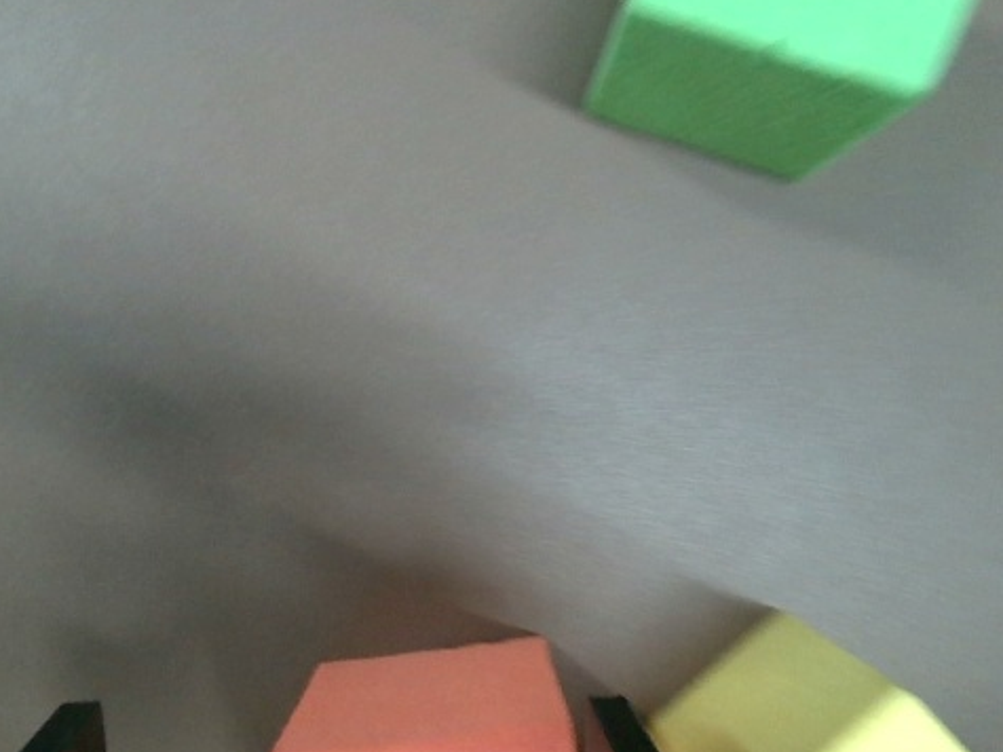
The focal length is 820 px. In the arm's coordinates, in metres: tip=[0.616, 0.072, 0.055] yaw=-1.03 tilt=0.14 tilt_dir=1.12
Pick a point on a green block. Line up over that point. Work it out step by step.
Green block: at (780, 30)
Where the gripper would land: (375, 638)
Error right in the image ≈ 0.085 m
Error up in the image ≈ 0.132 m
Image right, in the arm's axes = (cos(yaw), sin(yaw)) = (cos(-1.03), sin(-1.03)) = (0.515, -0.857)
Image up, in the arm's axes = (-sin(yaw), cos(yaw)) = (0.857, 0.515)
Move = error right × image right + error up × image up = 0.085 × (0.515, -0.857) + 0.132 × (0.857, 0.515) = (0.157, -0.005) m
New position = tip + move = (0.616, 0.072) + (0.157, -0.005) = (0.773, 0.067) m
Length of the move = √(0.157² + (-0.005)²) = 0.157 m
Lined up before moving (within 0.02 m)? 0.157 ≥ 0.02, so no
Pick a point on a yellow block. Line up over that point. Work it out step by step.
Yellow block: at (792, 727)
Where the gripper would land: (375, 638)
Error right in the image ≈ 0.089 m
Error up in the image ≈ -0.005 m
Image right, in the arm's axes = (cos(yaw), sin(yaw)) = (cos(-1.03), sin(-1.03)) = (0.515, -0.857)
Image up, in the arm's axes = (-sin(yaw), cos(yaw)) = (0.857, 0.515)
Move = error right × image right + error up × image up = 0.089 × (0.515, -0.857) + (-0.005) × (0.857, 0.515) = (0.042, -0.079) m
New position = tip + move = (0.616, 0.072) + (0.042, -0.079) = (0.658, -0.007) m
Length of the move = √(0.042² + (-0.079)²) = 0.089 m
Lined up before moving (within 0.02 m)? 0.089 ≥ 0.02, so no
